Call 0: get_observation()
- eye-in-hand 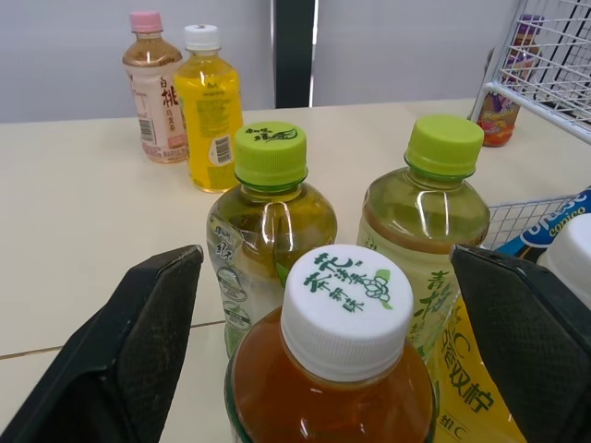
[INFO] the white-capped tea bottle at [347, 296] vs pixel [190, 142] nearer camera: the white-capped tea bottle at [347, 296]
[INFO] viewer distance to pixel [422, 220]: 160 millimetres
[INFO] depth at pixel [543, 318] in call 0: 66 millimetres
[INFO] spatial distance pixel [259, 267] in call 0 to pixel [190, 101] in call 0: 227 millimetres
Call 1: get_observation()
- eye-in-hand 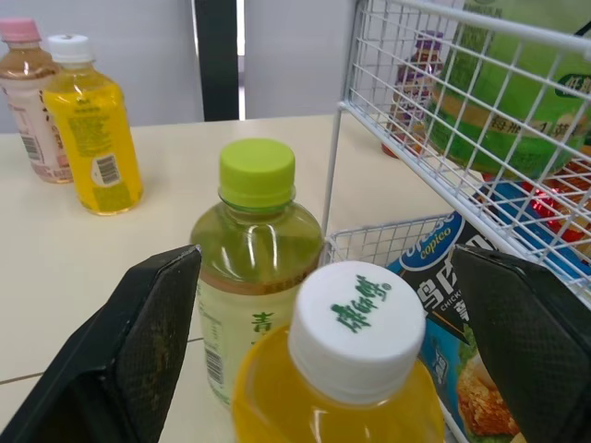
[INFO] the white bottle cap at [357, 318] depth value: 78 millimetres
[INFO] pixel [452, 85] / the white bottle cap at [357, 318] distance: 146 millimetres
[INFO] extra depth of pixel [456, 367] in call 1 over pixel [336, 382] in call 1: 113 millimetres
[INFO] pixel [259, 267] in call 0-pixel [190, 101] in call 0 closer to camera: pixel [259, 267] in call 0
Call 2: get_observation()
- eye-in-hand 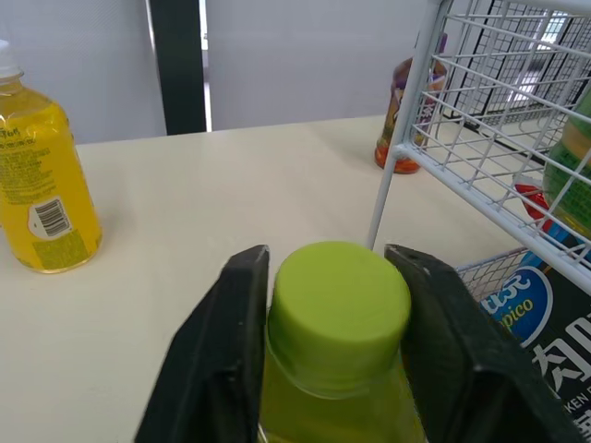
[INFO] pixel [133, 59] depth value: 563 millimetres
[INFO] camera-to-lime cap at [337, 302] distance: 76 millimetres
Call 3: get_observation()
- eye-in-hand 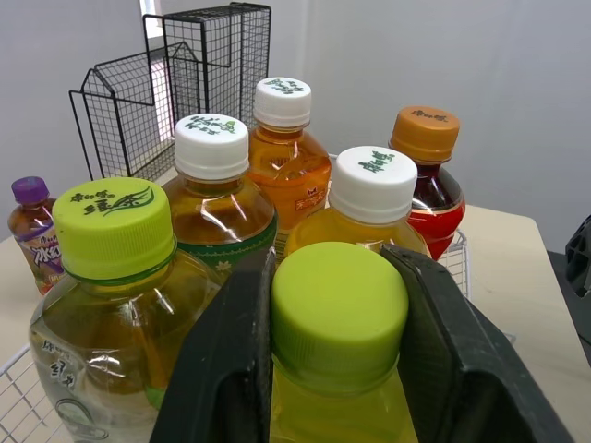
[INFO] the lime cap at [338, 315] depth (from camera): 74 millimetres
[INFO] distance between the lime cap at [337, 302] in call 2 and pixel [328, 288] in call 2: 4 millimetres
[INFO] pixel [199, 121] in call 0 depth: 334 millimetres
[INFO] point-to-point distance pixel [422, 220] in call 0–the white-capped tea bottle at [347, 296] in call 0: 95 millimetres
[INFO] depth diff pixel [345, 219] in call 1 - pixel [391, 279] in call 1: 291 millimetres
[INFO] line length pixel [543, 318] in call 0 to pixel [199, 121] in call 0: 319 millimetres
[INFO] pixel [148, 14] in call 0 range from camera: 352 millimetres
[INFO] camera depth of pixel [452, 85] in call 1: 176 millimetres
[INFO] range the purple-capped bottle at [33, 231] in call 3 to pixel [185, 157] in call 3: 329 millimetres
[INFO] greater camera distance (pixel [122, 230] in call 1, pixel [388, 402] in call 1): pixel [122, 230] in call 1
